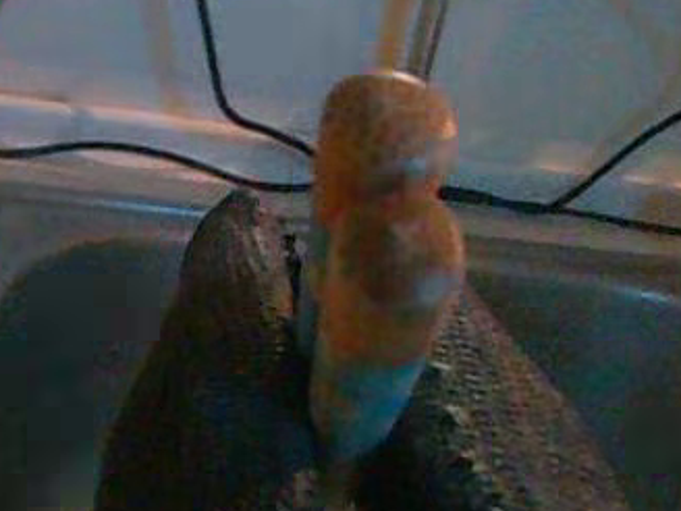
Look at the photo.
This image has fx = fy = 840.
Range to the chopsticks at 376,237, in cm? Roughly 5.6 centimetres
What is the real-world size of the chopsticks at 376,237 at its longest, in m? Roughly 0.029 metres
